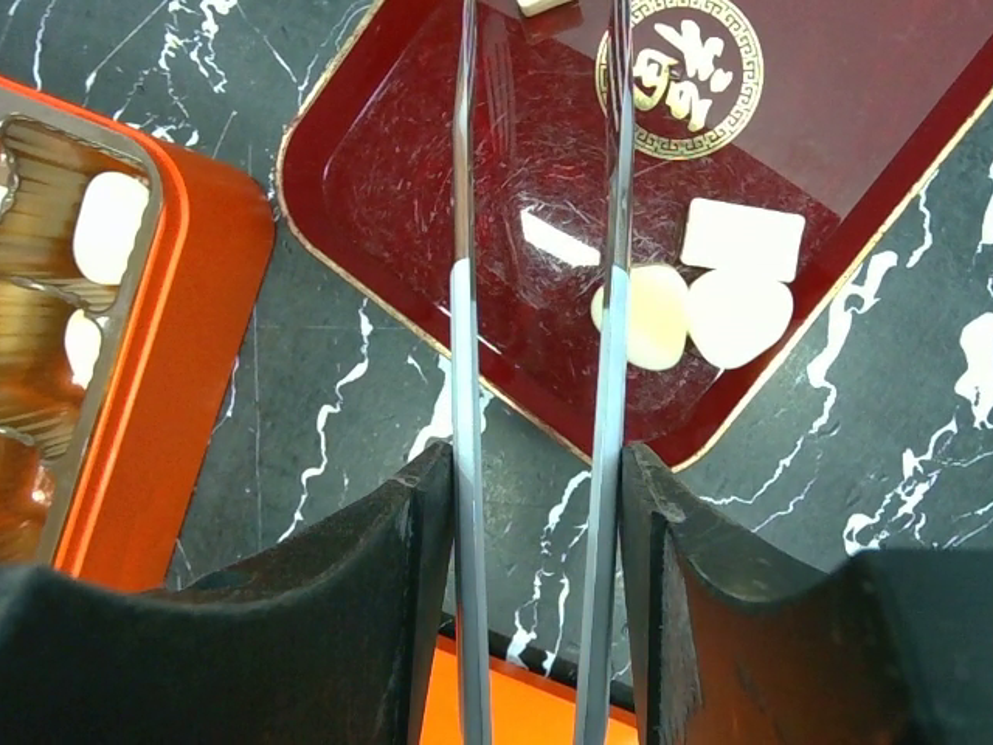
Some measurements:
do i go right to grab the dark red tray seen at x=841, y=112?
Yes
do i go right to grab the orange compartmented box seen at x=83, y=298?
No
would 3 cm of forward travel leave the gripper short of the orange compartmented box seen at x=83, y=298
Yes
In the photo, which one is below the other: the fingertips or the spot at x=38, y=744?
The spot at x=38, y=744
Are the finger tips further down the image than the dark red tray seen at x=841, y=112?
Yes
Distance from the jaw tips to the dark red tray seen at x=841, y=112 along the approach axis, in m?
About 0.127 m
